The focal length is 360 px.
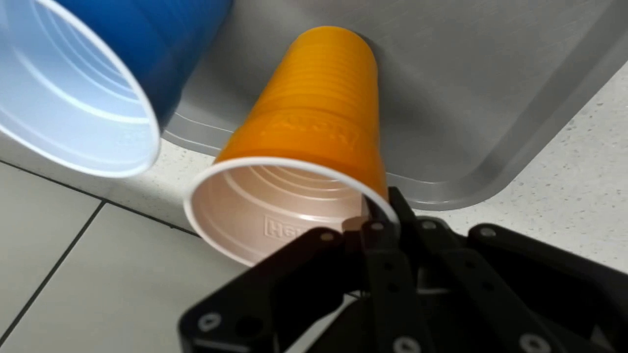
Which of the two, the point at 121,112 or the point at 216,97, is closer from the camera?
the point at 121,112

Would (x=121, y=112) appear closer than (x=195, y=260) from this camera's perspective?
Yes

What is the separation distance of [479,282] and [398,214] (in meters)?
0.053

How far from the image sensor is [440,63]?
22.4cm

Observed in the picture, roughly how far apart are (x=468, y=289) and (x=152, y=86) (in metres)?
0.120

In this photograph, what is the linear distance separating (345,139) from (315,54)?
2.82 inches

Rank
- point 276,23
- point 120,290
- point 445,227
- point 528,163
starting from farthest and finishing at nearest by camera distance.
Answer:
point 120,290, point 528,163, point 276,23, point 445,227

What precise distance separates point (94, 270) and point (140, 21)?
348 millimetres

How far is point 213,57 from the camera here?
0.251m

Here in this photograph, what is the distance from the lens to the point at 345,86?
169 mm

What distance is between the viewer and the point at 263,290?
94 millimetres

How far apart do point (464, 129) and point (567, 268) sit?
0.556 ft

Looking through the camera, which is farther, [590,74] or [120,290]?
[120,290]

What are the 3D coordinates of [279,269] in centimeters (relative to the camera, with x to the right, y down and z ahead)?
(-1.1, 2.8, 10.2)

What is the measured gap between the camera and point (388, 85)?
24.2cm

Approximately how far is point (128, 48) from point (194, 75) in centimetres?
15.2

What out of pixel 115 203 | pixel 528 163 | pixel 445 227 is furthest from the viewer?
pixel 115 203

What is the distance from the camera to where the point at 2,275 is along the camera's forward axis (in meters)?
0.349

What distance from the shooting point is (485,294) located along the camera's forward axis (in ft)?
0.274

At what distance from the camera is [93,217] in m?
0.415

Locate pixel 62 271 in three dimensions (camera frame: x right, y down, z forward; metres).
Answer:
(-0.264, 0.102, 0.370)

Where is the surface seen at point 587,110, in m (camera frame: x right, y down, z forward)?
(0.175, -0.040, 0.232)

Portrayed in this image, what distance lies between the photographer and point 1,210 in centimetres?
38.0
